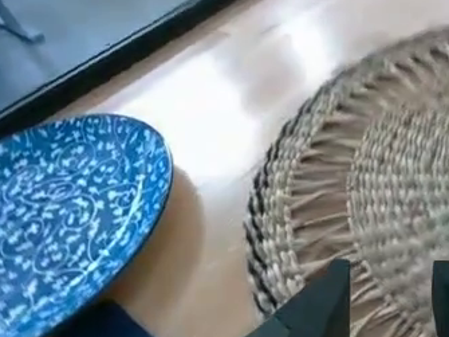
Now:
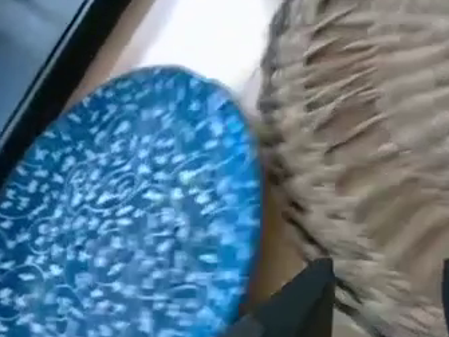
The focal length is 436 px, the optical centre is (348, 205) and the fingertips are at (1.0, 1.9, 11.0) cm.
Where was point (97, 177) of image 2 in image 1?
[40, 179]
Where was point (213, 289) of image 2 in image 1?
[97, 273]
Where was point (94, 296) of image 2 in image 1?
out of view
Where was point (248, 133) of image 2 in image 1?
[168, 174]
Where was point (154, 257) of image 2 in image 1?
[61, 244]
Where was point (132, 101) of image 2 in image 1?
[93, 134]
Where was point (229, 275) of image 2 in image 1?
[113, 264]
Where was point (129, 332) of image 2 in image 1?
[12, 294]
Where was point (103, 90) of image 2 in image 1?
[76, 120]
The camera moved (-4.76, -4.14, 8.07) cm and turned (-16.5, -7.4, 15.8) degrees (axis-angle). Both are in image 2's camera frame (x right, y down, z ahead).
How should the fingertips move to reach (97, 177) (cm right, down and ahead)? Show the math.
In image 1: (40, 179)
Lens distortion: small
With the camera's turn undone = (40, 179) rotated by (16.5, 7.4, -15.8) degrees = (97, 132)
Disparity in y = 132 - 177 = -45 px
Pixels from centre = 132 - 205 = -73 px
Depth = (focal length * move down - pixels from centre * move ahead) / disparity = (436 * (-4.14) - (-73) * 8.07) / (-45) = (-1805.04 - (-589.11)) / (-45) = -1215.93 / (-45) = 27.0 cm
Right of the camera ~ -15.7 cm
Down from the camera ~ -1.8 cm
Offset = (right, down, depth) - fingertips = (-15.7, -1.8, 27.0) - (1.0, 1.9, 11.0) = (-16.7, -3.7, 16.0) cm
If I closed now, would that point be between the fingertips? no
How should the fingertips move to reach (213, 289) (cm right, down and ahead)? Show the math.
In image 1: (97, 273)
Lens distortion: small
With the camera's turn undone = (97, 273) rotated by (16.5, 7.4, -15.8) degrees = (180, 201)
Disparity in y = 201 - 289 = -88 px
Pixels from centre = 201 - 205 = -4 px
Depth = (focal length * move down - pixels from centre * move ahead) / disparity = (436 * (-4.14) - (-4) * 8.07) / (-88) = (-1805.04 - (-32.28)) / (-88) = -1772.76 / (-88) = 20.1 cm
Right of the camera = (x - centre x) * depth / focal length = (213 - 348) * 20.1 / 436 = -6.2 cm
Down from the camera = (y - centre y) * depth / focal length = (289 - 205) * 20.1 / 436 = 3.9 cm
Offset = (right, down, depth) - fingertips = (-6.2, 3.9, 20.1) - (1.0, 1.9, 11.0) = (-7.2, 2.0, 9.1) cm
If I closed now, would that point be between the fingertips? no
